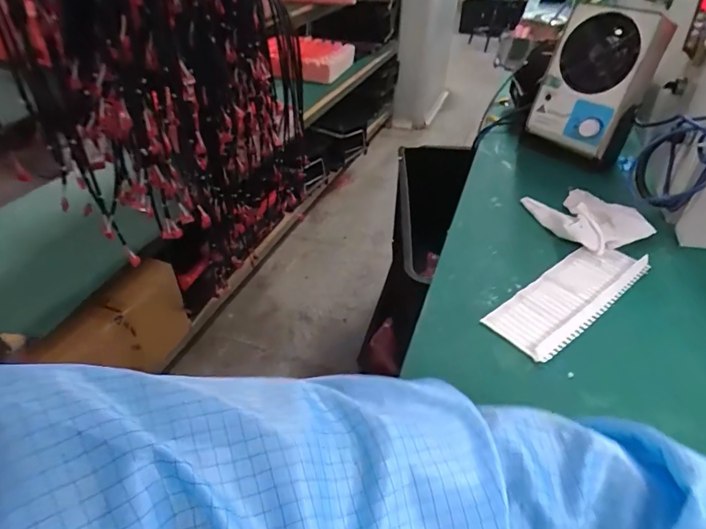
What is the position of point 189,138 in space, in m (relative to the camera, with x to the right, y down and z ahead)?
(-0.357, -0.276, 1.013)

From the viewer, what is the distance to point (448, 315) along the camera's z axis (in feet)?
1.73

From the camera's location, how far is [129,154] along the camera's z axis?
0.84 m

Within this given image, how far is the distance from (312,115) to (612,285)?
58.53 inches

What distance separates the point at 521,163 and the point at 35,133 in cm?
83.9

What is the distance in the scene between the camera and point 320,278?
5.942 ft

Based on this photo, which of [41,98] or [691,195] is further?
[41,98]

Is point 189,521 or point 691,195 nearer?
point 189,521

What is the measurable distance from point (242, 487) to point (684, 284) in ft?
2.08

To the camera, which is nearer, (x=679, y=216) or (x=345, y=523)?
(x=345, y=523)

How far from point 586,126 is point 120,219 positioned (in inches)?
36.23

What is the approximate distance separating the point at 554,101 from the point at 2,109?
0.90 meters

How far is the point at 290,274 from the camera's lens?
178.1 cm

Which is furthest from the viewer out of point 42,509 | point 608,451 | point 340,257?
point 340,257

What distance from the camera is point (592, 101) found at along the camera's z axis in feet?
2.56

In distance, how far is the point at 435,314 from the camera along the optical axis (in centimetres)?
53.1

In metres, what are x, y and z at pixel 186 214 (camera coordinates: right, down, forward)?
(-0.370, -0.110, 1.029)

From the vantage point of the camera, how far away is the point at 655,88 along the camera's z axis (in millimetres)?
950

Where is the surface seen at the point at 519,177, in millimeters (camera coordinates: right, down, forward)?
(330, -172, 915)

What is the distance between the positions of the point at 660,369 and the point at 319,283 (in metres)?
1.39

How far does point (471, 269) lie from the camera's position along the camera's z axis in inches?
23.50

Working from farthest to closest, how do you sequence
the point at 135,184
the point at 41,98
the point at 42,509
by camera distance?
1. the point at 135,184
2. the point at 41,98
3. the point at 42,509

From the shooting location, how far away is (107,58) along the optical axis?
2.385 ft
